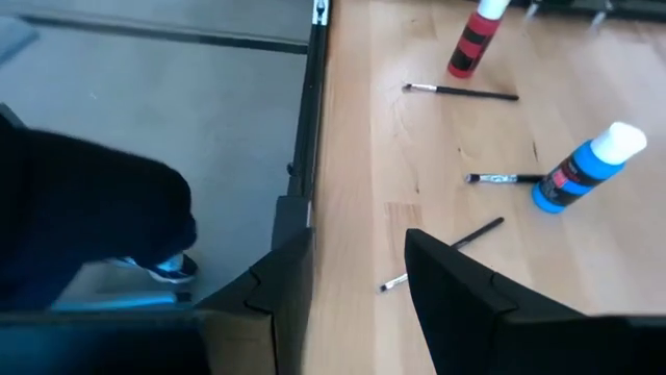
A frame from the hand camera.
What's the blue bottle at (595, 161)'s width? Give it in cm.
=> 3.4
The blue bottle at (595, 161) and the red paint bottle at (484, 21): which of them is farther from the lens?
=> red paint bottle
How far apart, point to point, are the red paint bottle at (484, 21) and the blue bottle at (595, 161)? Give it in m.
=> 0.185
